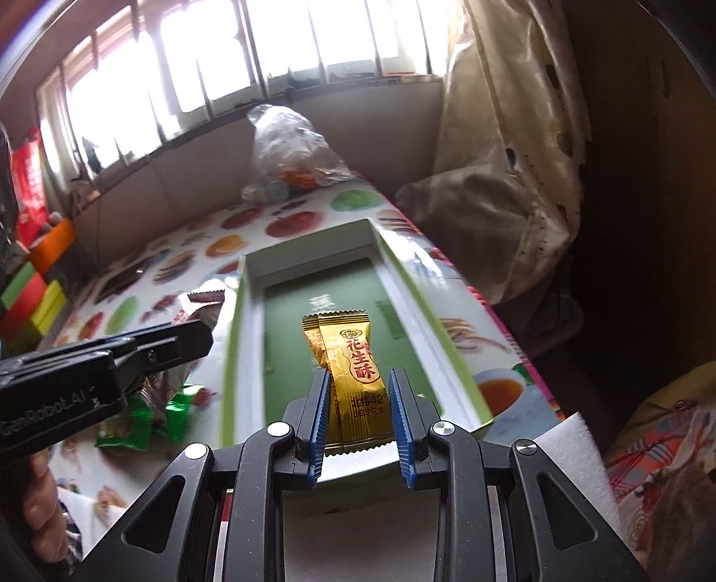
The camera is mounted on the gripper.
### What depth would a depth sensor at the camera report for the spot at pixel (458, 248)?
The distance from the camera to the spot at pixel (458, 248) is 55.7 cm.

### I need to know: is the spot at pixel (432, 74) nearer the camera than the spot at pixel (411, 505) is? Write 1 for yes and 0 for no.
0

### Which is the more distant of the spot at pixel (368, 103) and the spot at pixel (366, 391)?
Given the spot at pixel (368, 103) and the spot at pixel (366, 391), the farther one from the lens is the spot at pixel (368, 103).

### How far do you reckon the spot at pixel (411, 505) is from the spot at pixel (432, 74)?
Measured in 3D, the distance from the spot at pixel (411, 505) to the spot at pixel (432, 74) is 82.0 cm.

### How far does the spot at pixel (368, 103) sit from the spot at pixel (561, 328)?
A string stretched from the spot at pixel (561, 328) to the spot at pixel (368, 103) would measure 71.7 cm.

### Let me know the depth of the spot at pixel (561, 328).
The spot at pixel (561, 328) has a depth from the camera of 53.9 cm.

